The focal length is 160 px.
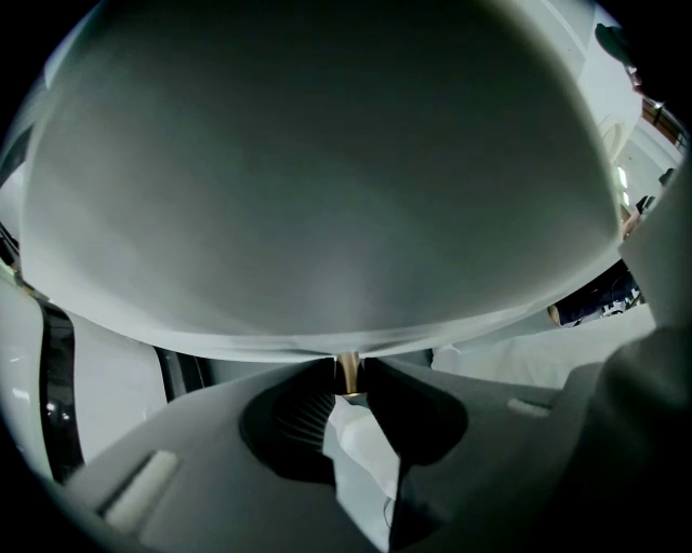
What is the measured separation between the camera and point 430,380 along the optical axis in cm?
5.8

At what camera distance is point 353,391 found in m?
0.09

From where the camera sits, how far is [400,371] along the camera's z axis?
0.235 ft

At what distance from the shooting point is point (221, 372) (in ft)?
1.77

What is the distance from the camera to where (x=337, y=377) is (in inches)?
3.77
